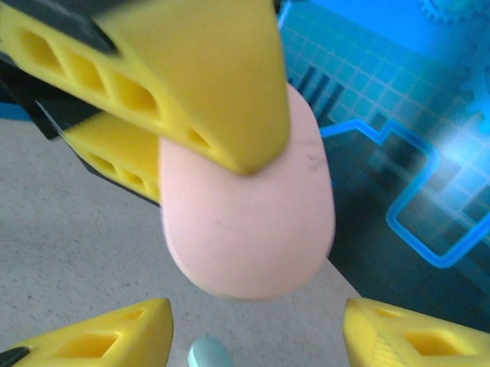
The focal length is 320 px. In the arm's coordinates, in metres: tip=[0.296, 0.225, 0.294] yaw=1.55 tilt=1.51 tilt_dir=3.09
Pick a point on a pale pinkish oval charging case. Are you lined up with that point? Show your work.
Pale pinkish oval charging case: pixel (249, 238)
Where the gripper would land if lowered vertically: (257, 314)
Error right in the picture: about -0.018 m
Error up in the picture: about -0.009 m, after correcting for the viewing angle (in raw pixels, the point is above the landing spot)
Picture right, in the arm's axes = (cos(yaw), sin(yaw)) = (cos(1.55), sin(1.55)) = (0.021, 1.000)
Picture up, in the arm's axes = (-sin(yaw), cos(yaw)) = (-1.000, 0.021)
Move = error right * picture right + error up * picture up = -0.018 * (0.021, 1.000) + (-0.009) * (-1.000, 0.021) = (0.009, -0.018) m
Target = tip + move = (0.296, 0.225) + (0.009, -0.018) = (0.305, 0.207) m
Length of the move = sqrt(0.009^2 + (-0.018)^2) = 0.02012 m
Lined up (within 0.02 m)? 0.02012 >= 0.02, so no
